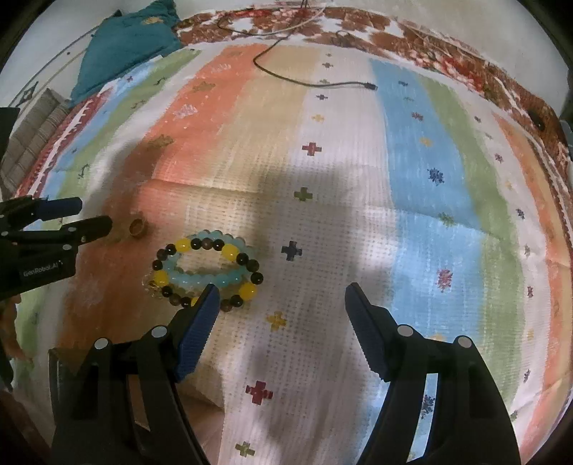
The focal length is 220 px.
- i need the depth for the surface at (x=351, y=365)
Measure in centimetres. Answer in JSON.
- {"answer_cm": 13.6}
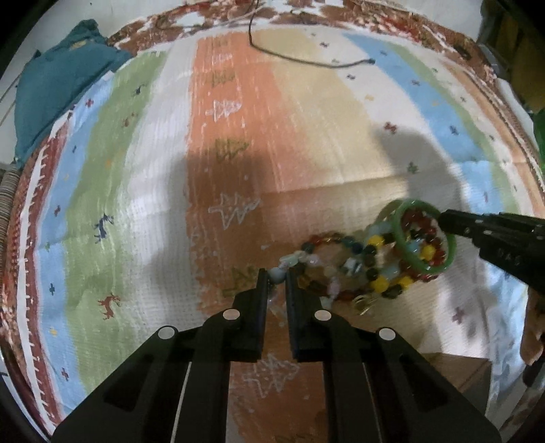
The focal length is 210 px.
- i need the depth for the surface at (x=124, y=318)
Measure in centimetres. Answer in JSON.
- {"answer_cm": 13.5}
